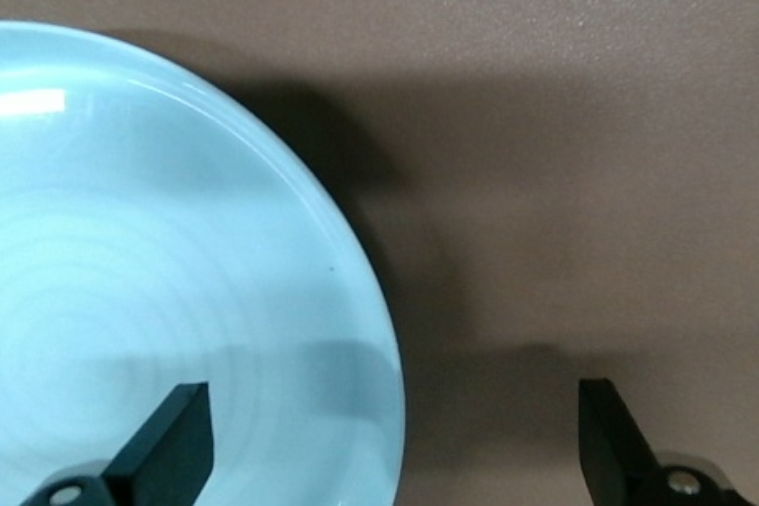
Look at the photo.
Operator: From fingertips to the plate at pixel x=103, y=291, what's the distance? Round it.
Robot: 8 cm
